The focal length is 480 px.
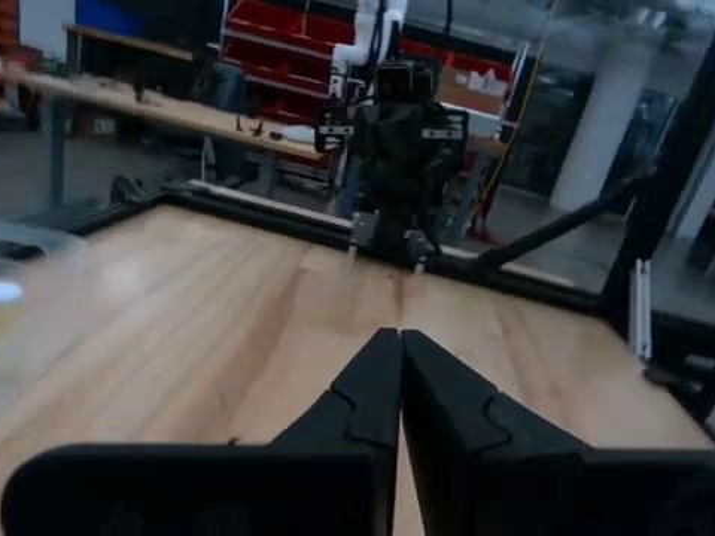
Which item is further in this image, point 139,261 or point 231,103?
point 231,103

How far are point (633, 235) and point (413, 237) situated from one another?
1.044 feet

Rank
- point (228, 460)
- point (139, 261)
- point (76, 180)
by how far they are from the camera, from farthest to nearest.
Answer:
point (76, 180)
point (139, 261)
point (228, 460)

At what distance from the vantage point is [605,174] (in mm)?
4396

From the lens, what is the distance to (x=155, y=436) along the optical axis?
12.08 inches

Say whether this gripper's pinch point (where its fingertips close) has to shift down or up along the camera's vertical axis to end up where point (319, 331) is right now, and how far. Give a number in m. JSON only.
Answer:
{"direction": "down", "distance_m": 0.042}

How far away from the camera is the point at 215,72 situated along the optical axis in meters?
2.879

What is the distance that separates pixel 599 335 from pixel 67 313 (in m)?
0.616

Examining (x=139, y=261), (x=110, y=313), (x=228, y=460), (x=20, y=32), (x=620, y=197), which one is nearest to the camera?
(x=228, y=460)

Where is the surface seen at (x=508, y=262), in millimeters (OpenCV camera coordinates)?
(248, -8, 788)

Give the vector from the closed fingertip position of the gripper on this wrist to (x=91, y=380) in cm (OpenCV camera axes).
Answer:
(-19.9, 5.9, 23.0)

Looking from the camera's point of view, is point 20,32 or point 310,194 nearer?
point 310,194

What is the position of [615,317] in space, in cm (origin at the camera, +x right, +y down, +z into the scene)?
(38.5, 7.4, 71.0)

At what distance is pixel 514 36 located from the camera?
13.545 feet

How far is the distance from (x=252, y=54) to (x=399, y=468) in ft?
11.275

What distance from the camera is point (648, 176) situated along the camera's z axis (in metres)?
0.670

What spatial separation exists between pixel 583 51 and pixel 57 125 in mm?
4049

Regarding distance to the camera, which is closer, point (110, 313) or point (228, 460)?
point (228, 460)

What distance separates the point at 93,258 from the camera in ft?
1.637

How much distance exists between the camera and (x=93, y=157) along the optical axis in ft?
10.871

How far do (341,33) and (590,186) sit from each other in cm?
267.4

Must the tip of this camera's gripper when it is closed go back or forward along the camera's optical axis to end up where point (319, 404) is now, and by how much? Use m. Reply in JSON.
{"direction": "back", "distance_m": 0.039}

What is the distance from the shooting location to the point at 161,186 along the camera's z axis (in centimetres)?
73.7

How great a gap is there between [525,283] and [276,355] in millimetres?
445

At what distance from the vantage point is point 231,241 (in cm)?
63.2

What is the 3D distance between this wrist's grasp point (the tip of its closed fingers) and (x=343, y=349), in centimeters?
35.1

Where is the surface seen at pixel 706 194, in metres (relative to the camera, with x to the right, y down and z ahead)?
(3.046, -0.642, 4.135)
